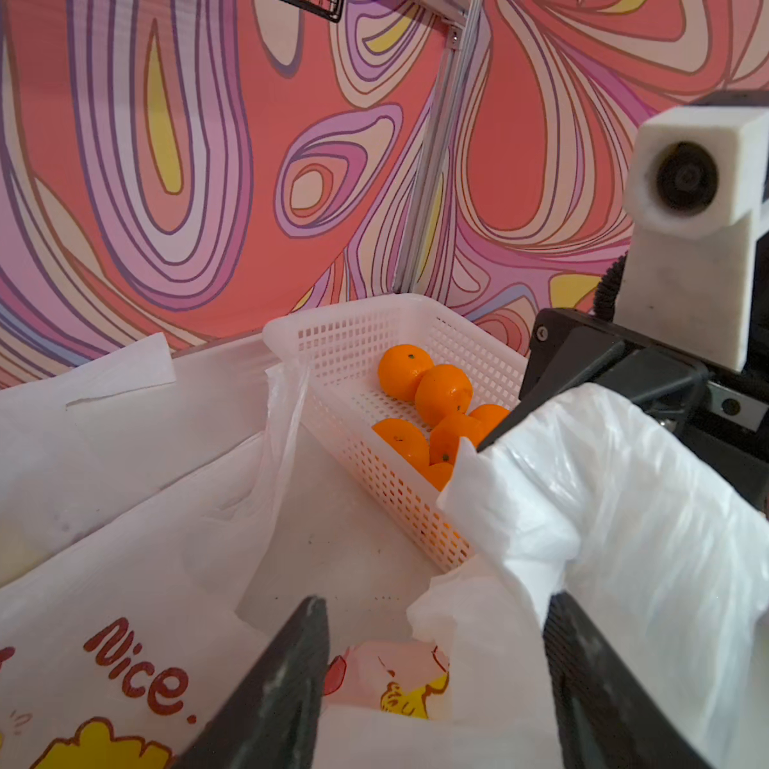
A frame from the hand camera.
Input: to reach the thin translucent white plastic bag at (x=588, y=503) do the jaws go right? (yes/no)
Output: yes
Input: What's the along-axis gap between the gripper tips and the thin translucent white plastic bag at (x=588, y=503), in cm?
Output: 2.5 cm
